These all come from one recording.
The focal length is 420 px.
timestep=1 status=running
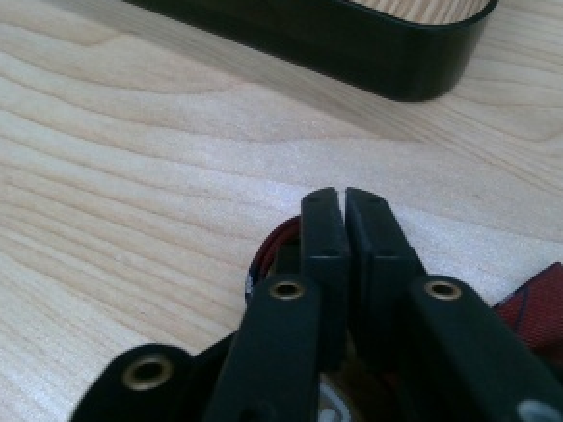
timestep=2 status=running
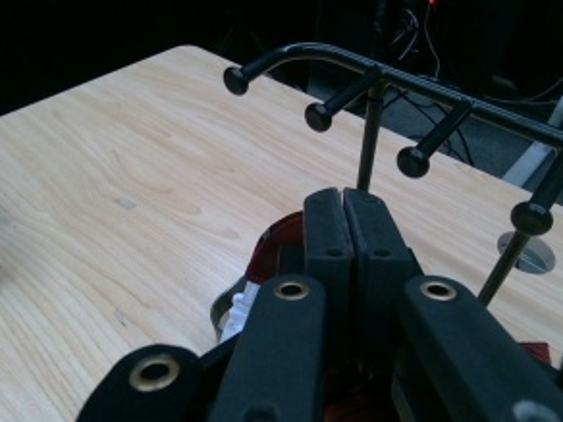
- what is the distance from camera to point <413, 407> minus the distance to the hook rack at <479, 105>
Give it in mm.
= -103
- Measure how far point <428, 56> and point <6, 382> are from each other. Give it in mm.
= 1874
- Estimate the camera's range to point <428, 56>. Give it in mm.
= 1777
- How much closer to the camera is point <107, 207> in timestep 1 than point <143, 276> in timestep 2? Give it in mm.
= 219
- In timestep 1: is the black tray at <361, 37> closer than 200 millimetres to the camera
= Yes.
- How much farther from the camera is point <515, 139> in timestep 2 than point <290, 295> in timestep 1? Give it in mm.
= 1484
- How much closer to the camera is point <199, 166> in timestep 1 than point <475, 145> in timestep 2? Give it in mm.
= 1401
